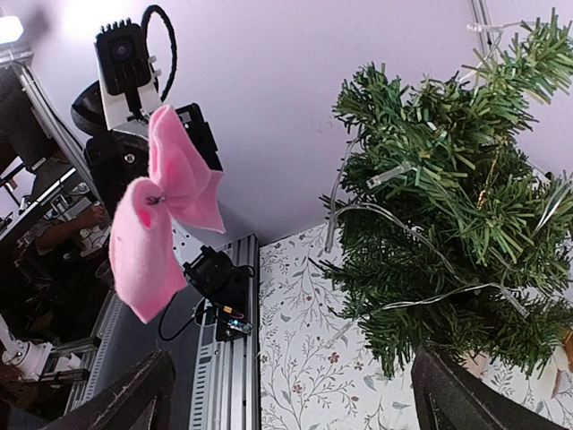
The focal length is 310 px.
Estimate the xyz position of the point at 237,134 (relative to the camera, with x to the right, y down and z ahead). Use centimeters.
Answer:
(-11.2, -17.5, 66.4)

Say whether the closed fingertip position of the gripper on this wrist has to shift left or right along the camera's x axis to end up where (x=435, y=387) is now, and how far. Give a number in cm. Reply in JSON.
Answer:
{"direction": "right", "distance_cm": 4.5}

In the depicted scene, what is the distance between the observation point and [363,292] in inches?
8.41

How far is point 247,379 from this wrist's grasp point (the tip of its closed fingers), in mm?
460

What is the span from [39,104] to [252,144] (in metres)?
0.552

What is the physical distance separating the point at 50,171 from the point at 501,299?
1.005 m

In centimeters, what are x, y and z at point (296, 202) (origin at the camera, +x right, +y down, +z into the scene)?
(2.3, -2.8, 77.2)

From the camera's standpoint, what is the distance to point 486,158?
156 mm

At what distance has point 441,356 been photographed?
0.260ft

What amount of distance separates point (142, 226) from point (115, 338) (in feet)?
2.658

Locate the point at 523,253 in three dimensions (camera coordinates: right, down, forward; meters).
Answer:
(0.130, 0.022, 0.133)

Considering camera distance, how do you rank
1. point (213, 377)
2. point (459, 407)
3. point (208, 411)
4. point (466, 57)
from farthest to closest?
1. point (466, 57)
2. point (213, 377)
3. point (208, 411)
4. point (459, 407)

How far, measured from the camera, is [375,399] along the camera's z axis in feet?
1.210

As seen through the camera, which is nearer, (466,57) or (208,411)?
(208,411)

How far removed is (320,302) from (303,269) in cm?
10.4

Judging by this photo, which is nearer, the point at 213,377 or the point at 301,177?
the point at 213,377

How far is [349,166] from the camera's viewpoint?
0.186 meters

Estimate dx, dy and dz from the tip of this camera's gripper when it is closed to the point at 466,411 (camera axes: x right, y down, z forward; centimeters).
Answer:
(4.5, -0.1, -3.5)

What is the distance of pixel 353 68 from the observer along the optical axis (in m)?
0.595

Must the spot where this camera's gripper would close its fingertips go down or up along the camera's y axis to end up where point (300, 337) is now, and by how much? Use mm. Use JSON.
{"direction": "down", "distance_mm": 167}

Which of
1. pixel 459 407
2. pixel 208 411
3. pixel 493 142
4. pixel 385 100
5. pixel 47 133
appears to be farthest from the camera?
pixel 47 133

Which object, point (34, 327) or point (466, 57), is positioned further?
point (34, 327)

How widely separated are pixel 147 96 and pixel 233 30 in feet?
1.413

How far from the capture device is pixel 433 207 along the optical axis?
17.3 centimetres

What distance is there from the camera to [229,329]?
571 mm

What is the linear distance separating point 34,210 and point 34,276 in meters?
2.800

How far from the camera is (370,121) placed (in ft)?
0.613
